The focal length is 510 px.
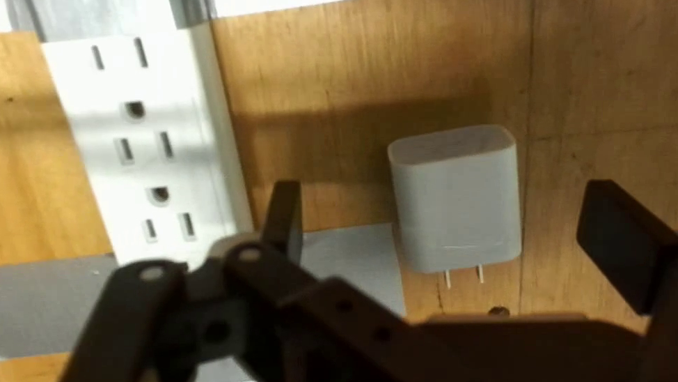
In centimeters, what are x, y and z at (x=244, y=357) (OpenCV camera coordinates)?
(-2.1, 3.7, 11.6)

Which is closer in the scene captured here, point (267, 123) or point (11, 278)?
point (267, 123)

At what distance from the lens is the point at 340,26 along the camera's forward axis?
17.1cm

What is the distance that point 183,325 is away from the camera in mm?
111

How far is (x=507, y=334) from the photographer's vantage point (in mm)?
91

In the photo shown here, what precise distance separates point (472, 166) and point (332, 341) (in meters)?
0.095

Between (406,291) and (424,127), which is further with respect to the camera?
(406,291)

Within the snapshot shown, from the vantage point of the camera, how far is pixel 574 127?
18.4 cm

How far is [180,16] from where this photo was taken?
5.72 inches

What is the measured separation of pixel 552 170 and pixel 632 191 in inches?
1.33

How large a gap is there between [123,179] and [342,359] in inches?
4.41

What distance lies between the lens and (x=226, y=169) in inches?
6.73

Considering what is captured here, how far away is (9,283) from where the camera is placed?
21.4 cm

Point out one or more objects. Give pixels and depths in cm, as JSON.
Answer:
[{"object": "white adaptor", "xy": [459, 208], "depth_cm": 16.7}]

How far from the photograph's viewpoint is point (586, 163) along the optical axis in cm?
19.0

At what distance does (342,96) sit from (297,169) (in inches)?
1.28

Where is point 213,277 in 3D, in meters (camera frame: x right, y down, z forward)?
(-0.028, 0.019, 0.115)

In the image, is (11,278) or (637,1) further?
(11,278)
